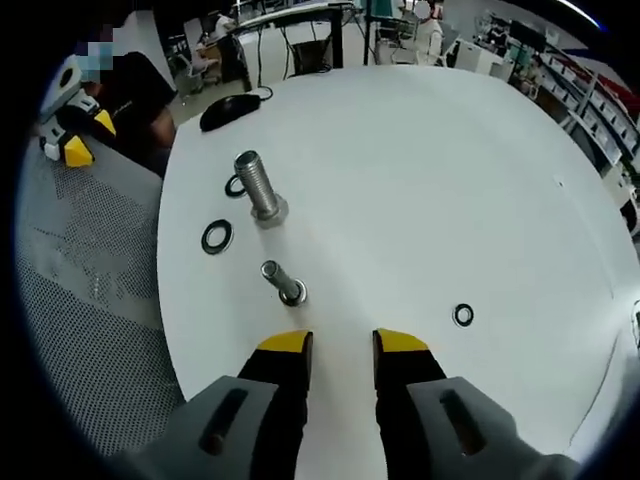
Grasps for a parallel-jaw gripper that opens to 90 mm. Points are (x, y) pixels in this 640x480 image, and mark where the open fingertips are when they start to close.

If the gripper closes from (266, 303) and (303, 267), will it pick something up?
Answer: Yes

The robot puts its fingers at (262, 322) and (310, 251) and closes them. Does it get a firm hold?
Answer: Yes

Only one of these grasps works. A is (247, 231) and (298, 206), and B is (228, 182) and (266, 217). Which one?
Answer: B

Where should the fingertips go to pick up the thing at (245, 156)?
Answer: [[225, 197], [295, 182]]

